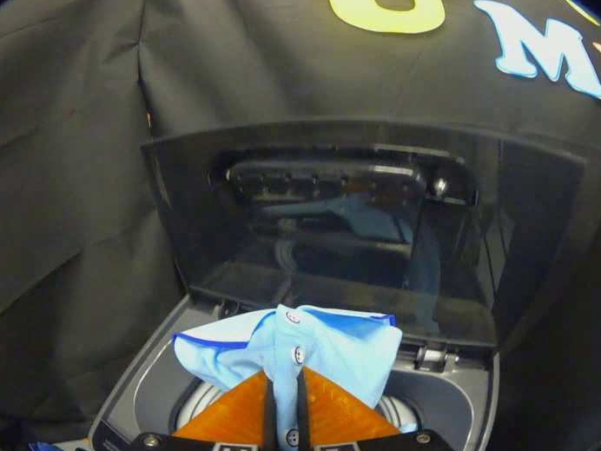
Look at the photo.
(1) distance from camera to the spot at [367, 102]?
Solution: The spot at [367, 102] lies at roughly 0.60 m from the camera.
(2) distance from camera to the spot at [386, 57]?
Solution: The spot at [386, 57] lies at roughly 0.54 m from the camera.
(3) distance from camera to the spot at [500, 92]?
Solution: The spot at [500, 92] lies at roughly 0.49 m from the camera.
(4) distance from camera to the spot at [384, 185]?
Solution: The spot at [384, 185] lies at roughly 0.19 m from the camera.
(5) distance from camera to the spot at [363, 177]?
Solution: The spot at [363, 177] lies at roughly 0.19 m from the camera.
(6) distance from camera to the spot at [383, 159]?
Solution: The spot at [383, 159] lies at roughly 0.18 m from the camera.
